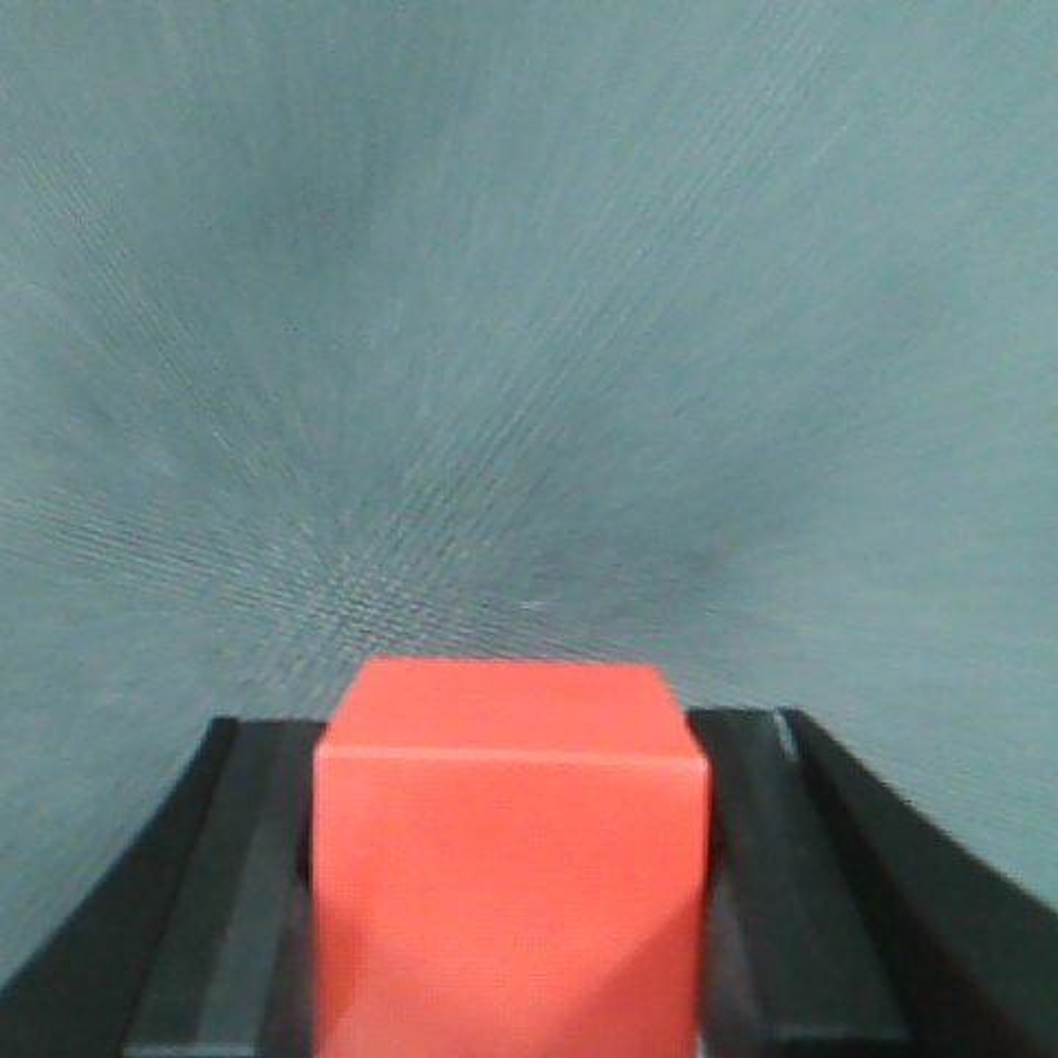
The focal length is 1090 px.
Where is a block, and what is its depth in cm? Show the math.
Position in the image: (508, 862)
Edge pixels: (308, 856), (710, 863)
Apparent size = sqrt((710 - 308)^2 + (863 - 856)^2) = 402 px
Actual size ≈ 3.4 cm
Distance = focal length * actual size / apparent size = 1090 * 3.4 / 402 = 9.2 cm
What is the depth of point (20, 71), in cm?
18.7
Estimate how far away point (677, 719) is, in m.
0.103
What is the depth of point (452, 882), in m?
0.095
